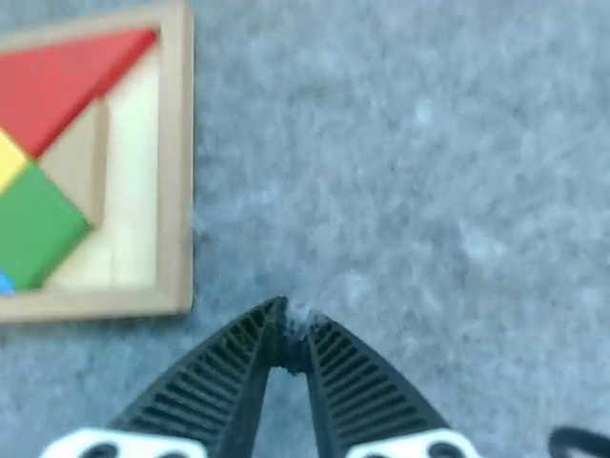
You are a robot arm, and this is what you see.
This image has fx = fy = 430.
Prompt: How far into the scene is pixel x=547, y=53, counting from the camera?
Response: 0.146 meters

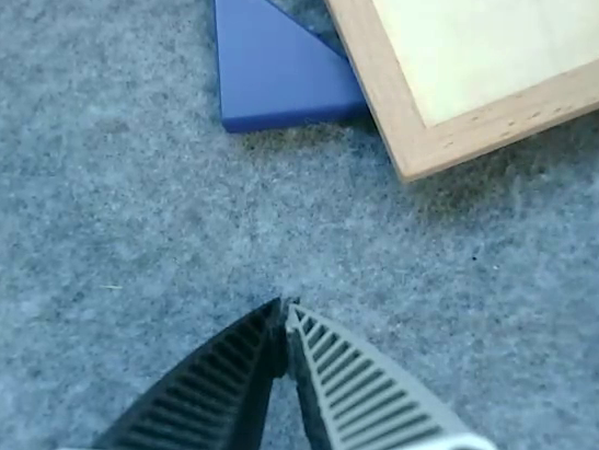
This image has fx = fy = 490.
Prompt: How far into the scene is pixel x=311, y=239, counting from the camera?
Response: 0.135 meters

